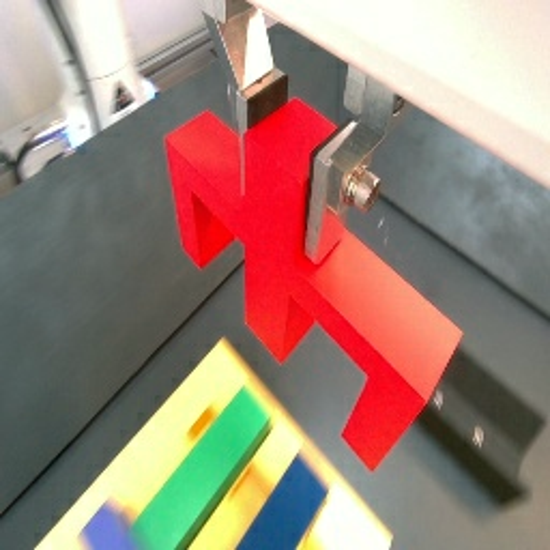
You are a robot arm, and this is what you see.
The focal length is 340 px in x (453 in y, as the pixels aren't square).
Q1. Less than 50 centimeters between the lens and the fixture at x=157, y=452?
A1. yes

Q2. Estimate the true distance between the spot at pixel x=394, y=426 and the fixture at x=157, y=452.
A2. 26.8 centimeters

Q3. The spot at pixel x=153, y=132 is how far from the camera?
A3. 43.6 centimeters

